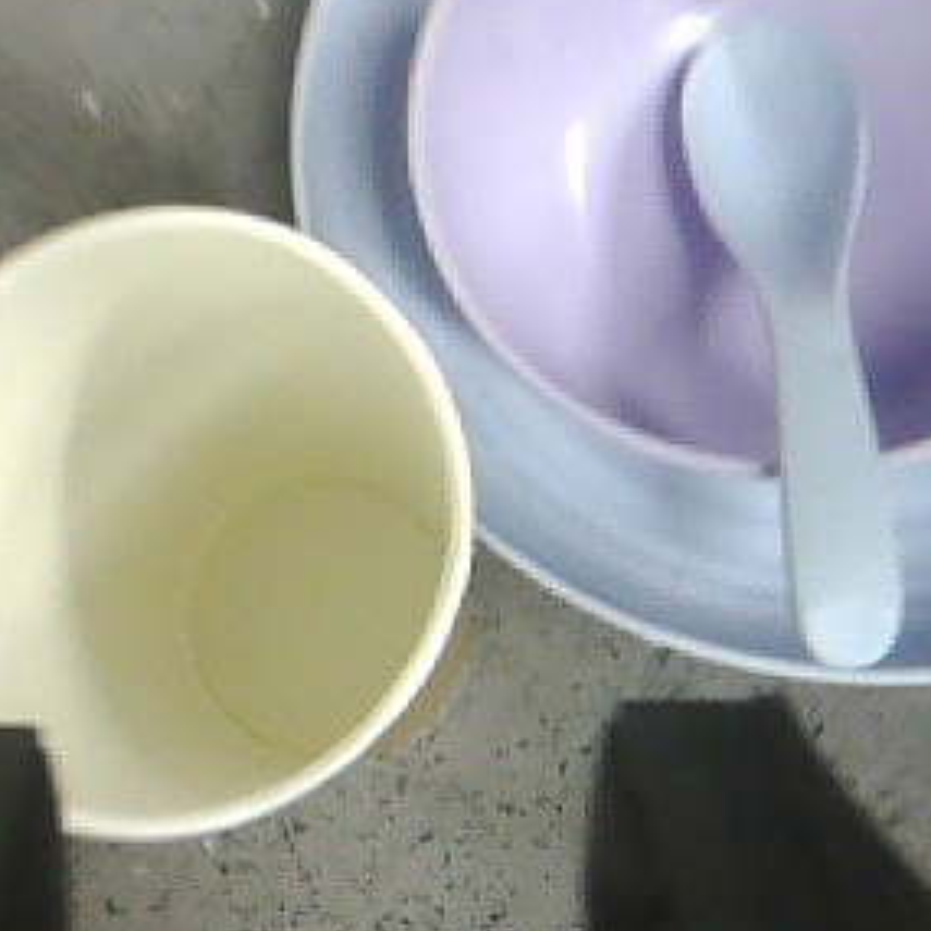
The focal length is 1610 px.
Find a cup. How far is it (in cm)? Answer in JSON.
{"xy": [164, 485], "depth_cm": 29.9}
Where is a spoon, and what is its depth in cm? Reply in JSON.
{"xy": [772, 119], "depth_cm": 33.6}
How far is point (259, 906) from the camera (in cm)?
33.5
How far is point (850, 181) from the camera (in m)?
0.33
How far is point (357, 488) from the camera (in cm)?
32.0
